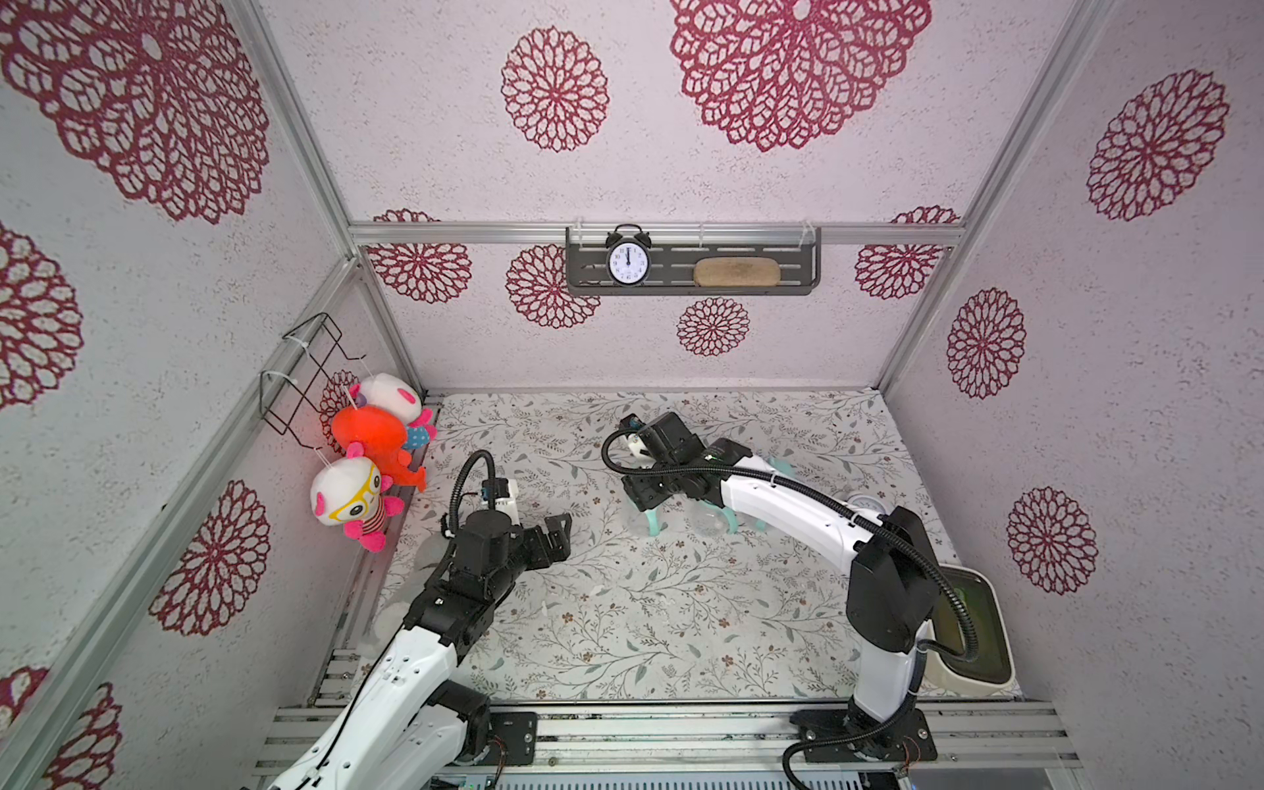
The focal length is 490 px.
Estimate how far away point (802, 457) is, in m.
1.114
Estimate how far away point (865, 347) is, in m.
1.186
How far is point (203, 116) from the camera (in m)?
0.641
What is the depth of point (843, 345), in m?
1.189
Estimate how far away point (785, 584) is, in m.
0.922
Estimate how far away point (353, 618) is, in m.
0.896
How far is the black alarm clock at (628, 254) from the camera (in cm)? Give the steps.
Opposite edges: (628, 222), (628, 287)
Actual size: about 12.6 cm
Size in the image = 287 - 222 = 65 px
Depth = focal length * actual size / size in the image = 490 * 12.6 / 65 = 95.0 cm
